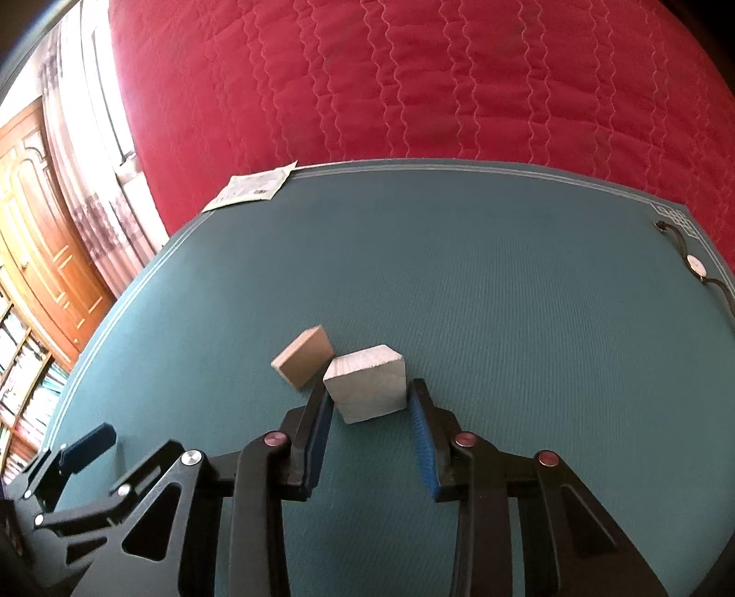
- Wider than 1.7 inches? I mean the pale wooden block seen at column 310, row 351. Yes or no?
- No.
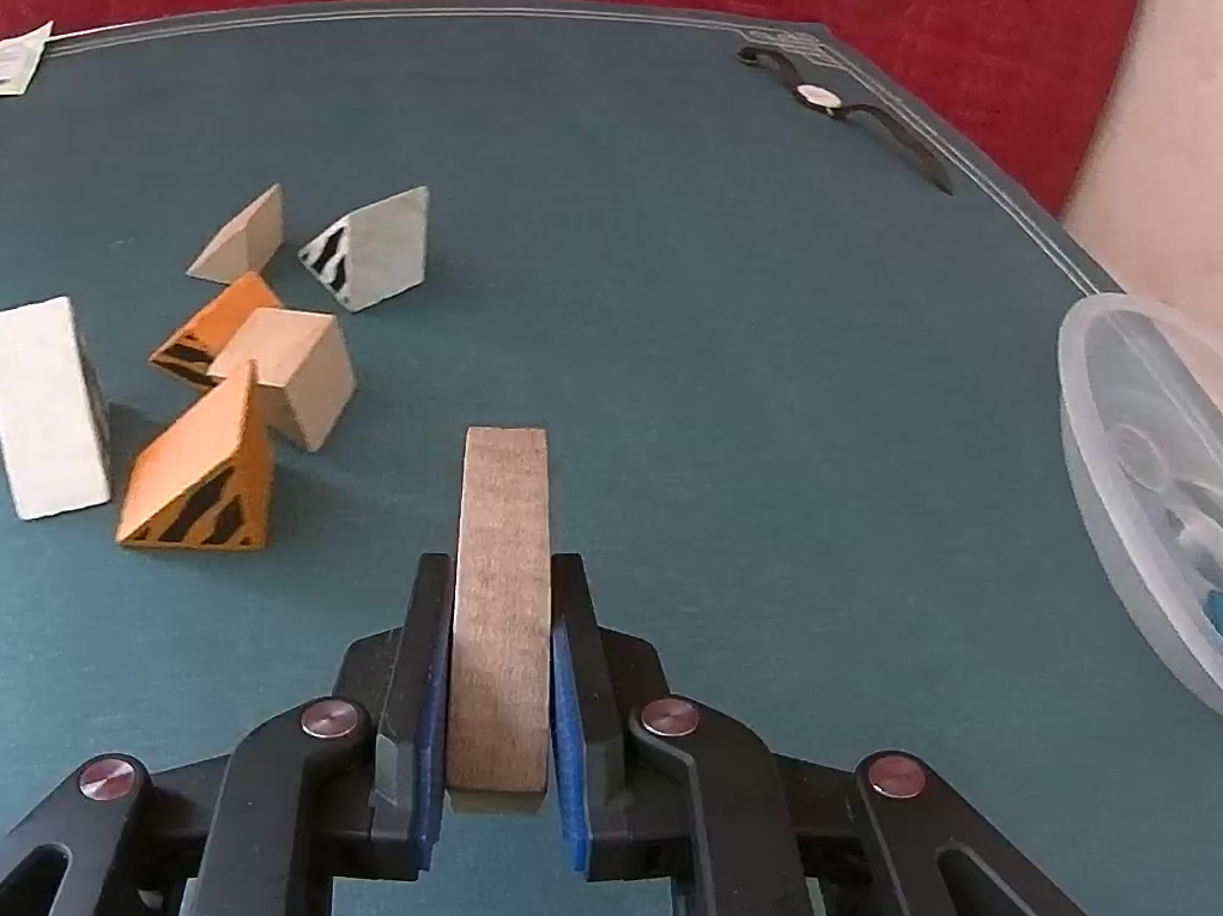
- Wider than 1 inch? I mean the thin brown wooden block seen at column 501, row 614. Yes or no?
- No.
